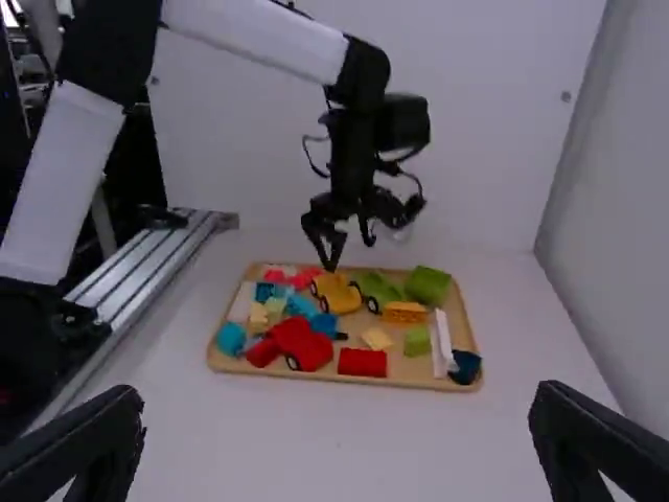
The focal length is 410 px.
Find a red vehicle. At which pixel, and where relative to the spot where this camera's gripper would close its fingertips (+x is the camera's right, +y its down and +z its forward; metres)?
(301,343), offset (-0.047, 0.084, 0.463)

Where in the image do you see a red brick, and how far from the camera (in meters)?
[363, 362], 0.542 meters

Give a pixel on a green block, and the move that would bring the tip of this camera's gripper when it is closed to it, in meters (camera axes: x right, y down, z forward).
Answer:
(428, 286), offset (0.148, 0.014, 0.566)

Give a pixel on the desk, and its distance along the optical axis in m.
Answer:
(252, 440), 0.464 m

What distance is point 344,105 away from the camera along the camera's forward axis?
46.9 centimetres

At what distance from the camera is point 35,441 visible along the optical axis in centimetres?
6.6

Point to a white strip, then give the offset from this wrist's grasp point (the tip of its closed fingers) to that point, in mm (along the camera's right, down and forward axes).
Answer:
(444,343), offset (145, 83, 455)

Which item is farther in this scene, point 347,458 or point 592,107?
point 592,107

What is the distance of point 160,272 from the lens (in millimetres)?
692

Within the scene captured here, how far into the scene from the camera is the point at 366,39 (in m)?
0.695

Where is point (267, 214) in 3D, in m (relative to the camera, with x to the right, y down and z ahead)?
(-0.148, -0.088, 0.883)

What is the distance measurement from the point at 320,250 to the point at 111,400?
47.7cm

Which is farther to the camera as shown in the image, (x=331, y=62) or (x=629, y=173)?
(x=629, y=173)

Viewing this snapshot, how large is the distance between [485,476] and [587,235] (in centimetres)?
45.1

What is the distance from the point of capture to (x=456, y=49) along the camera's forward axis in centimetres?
68.7

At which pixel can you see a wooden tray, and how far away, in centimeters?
[320,374], 53.9 centimeters

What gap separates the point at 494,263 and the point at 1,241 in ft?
2.513

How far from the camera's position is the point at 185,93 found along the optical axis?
0.774 meters

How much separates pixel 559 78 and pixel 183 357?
0.750 meters

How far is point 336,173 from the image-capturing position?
0.513 metres

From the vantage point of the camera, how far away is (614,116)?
2.083 ft

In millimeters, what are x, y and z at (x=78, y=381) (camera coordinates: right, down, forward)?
(-315, 154, 498)

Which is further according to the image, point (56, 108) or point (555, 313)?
point (555, 313)
